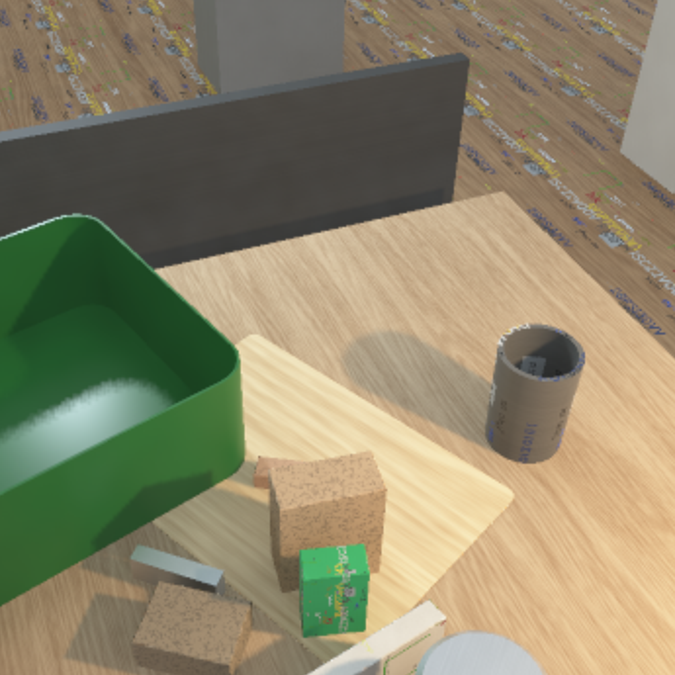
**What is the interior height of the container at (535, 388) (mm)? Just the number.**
89

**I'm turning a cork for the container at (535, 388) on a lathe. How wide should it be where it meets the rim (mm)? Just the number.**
57

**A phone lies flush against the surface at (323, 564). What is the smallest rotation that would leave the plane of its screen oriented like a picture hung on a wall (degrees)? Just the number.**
90

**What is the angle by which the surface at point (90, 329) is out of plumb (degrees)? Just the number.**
90

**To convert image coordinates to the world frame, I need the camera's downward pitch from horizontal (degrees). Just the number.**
41

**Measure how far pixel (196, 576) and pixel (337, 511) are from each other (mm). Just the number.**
112

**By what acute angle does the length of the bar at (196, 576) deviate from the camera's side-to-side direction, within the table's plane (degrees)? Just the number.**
19

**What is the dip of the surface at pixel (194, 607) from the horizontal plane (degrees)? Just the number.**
0

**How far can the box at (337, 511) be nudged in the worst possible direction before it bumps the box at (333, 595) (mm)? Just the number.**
14

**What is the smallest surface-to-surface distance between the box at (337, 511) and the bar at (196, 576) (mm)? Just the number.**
38

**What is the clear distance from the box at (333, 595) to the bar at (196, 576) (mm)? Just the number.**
54

